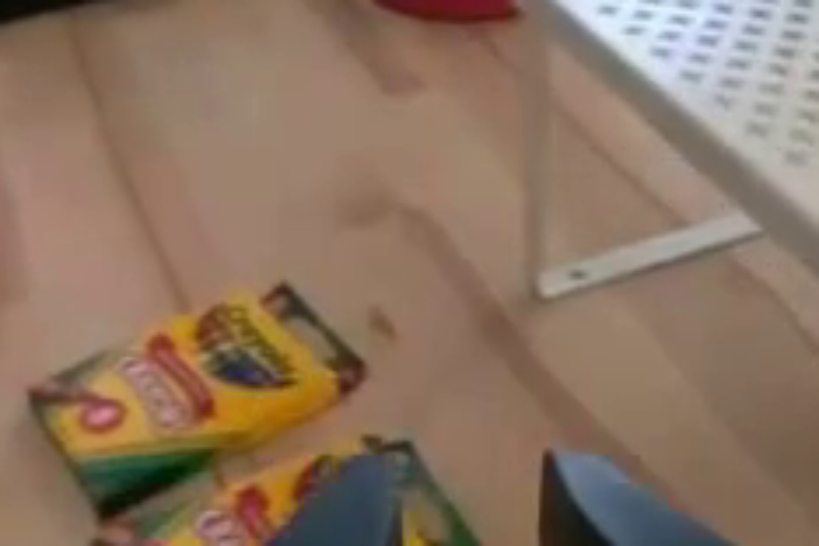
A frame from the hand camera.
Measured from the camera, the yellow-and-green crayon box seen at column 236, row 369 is 0.434 meters away.
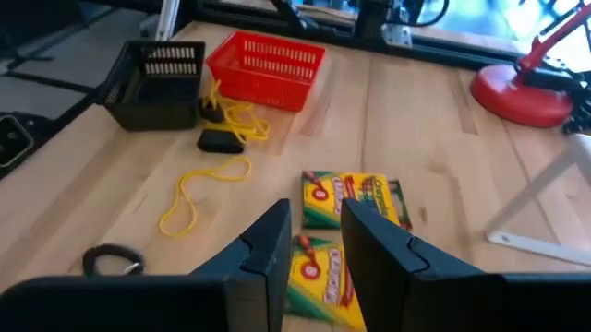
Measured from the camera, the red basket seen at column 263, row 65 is 0.489 meters away.
